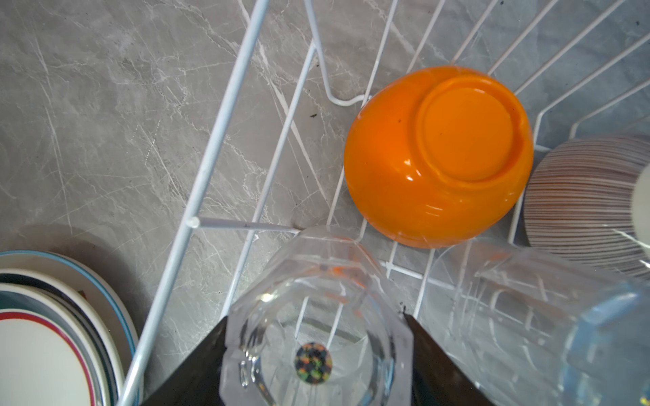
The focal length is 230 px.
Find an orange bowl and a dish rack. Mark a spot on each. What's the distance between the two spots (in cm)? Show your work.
Orange bowl: pixel (438, 158), depth ≈ 11.5 cm
Dish rack: pixel (193, 222), depth ≈ 8.3 cm
Difference in the image plane ≈ 11.0 cm
Depth difference = 11.5 − 8.3 = 3.2 cm
Distance = √(difference in the image plane² + depth difference²) = √(11.0² + 3.2²) = 11.5 cm
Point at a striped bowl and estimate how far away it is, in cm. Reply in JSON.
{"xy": [587, 192], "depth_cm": 13.3}
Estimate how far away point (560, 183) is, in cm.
14.5
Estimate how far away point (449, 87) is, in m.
0.117
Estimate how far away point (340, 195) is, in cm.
19.6
